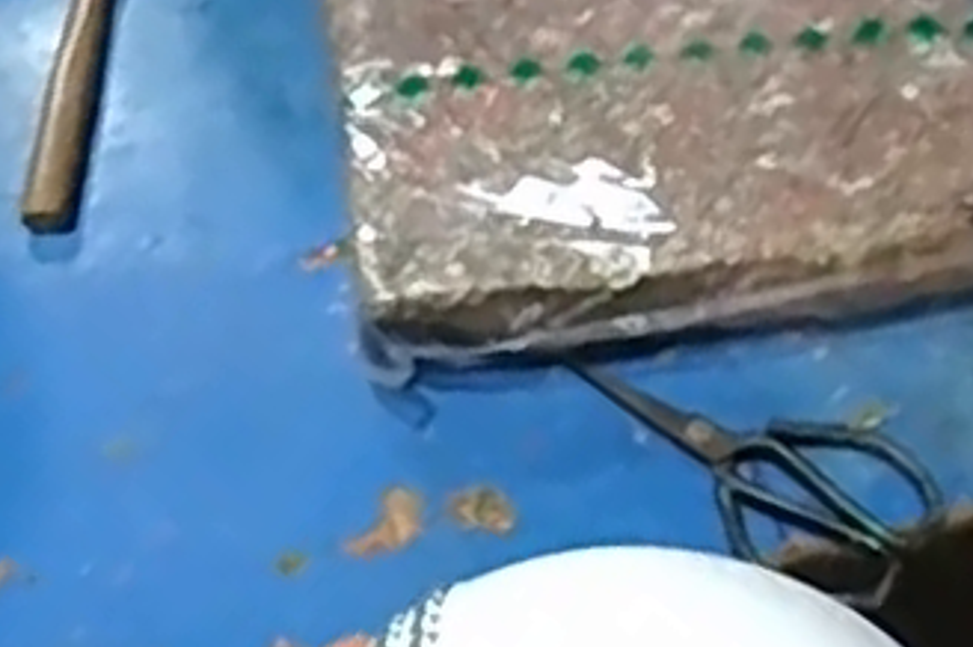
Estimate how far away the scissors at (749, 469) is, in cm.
77.9
